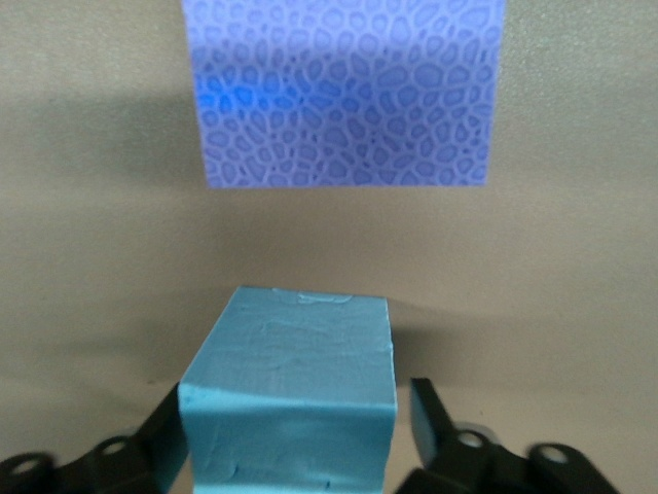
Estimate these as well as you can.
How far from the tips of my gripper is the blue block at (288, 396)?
The gap from the gripper tips to the blue block at (288, 396) is around 2.2 in.
